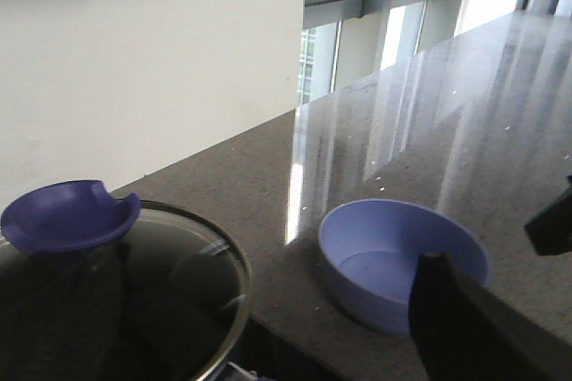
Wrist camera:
**How far forward, along the gripper's axis, is the periwinkle-blue bowl at (x=374, y=240) from the tips of the jaws (centimetres)?**
32.4 centimeters

**left/right distance from the fingertips to the periwinkle-blue bowl at (x=374, y=240)
[centimetres]**
right by 11.3 centimeters

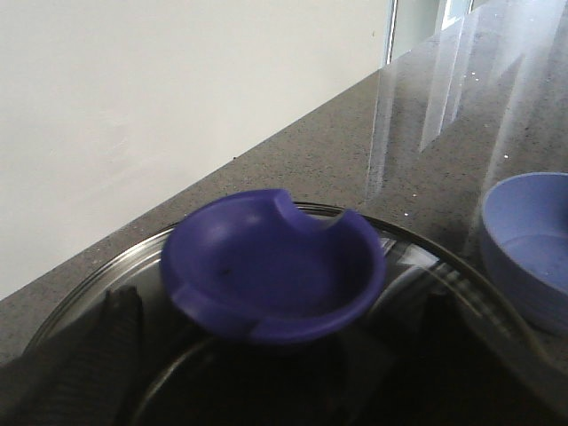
**How far forward, along the gripper's axis, is the periwinkle-blue bowl at (x=263, y=272) from the tips of the jaws (centimetres)?**
2.7 centimeters

**left/right distance from the fingertips to the periwinkle-blue bowl at (x=263, y=272)
[centimetres]**
left by 0.6 centimeters

